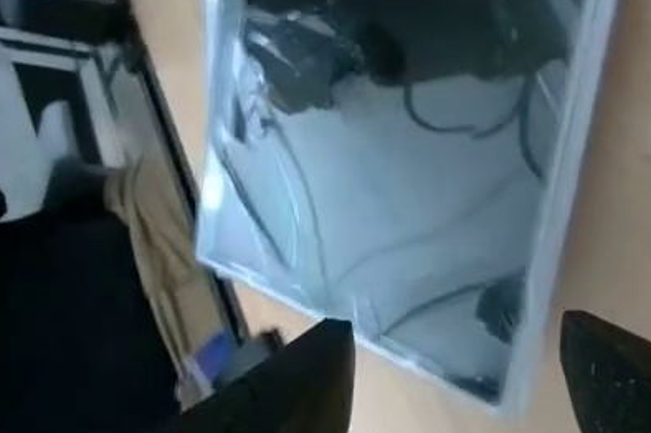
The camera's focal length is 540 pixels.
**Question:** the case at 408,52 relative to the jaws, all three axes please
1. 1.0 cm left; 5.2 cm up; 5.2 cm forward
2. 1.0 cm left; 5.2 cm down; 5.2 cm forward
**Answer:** 1.

